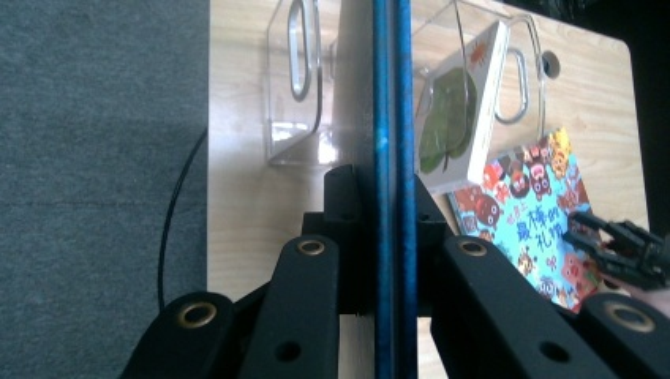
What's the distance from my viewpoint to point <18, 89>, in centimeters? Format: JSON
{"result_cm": 80.6}

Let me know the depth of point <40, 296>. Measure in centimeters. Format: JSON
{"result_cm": 78.4}

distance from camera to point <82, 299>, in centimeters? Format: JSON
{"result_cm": 81.6}

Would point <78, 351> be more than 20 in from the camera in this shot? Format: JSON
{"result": true}

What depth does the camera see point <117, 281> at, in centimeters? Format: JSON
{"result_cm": 84.8}

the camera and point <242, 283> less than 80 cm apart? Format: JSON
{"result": true}

